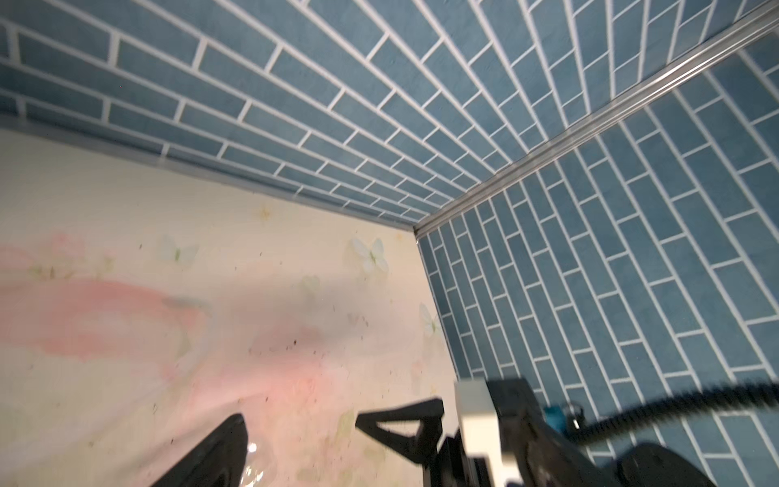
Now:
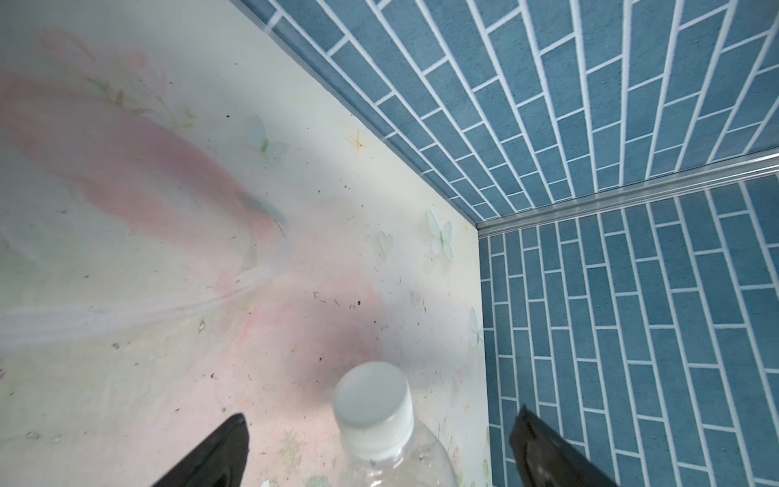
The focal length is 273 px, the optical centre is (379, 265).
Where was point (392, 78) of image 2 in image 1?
[277, 155]
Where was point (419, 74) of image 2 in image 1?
[295, 147]
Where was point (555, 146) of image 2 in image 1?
[436, 156]
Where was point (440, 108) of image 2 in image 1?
[326, 162]
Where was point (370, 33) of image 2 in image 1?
[242, 136]
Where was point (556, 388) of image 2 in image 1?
[510, 348]
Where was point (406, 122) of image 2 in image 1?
[307, 178]
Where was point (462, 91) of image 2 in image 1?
[336, 147]
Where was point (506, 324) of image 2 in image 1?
[459, 306]
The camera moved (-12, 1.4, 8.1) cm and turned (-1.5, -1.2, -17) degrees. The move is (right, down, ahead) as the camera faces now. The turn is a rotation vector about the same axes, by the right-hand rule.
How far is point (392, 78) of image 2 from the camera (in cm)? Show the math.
Match in image 1: (277, 155)
Lens distortion: small, but non-square pixels can throw off triangulation
Depth ≈ 37.1 cm
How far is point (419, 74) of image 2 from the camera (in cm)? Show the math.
Match in image 1: (295, 147)
Lens distortion: small, but non-square pixels can throw off triangulation
Depth ≈ 36.2 cm
